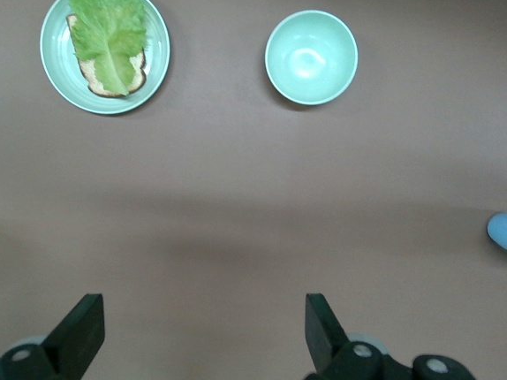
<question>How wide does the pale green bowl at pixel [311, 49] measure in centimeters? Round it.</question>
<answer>About 13 cm.</answer>
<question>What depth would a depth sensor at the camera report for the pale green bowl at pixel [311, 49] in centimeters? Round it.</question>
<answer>About 53 cm.</answer>
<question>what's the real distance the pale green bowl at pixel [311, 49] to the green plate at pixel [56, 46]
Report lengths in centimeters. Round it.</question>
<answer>About 40 cm.</answer>
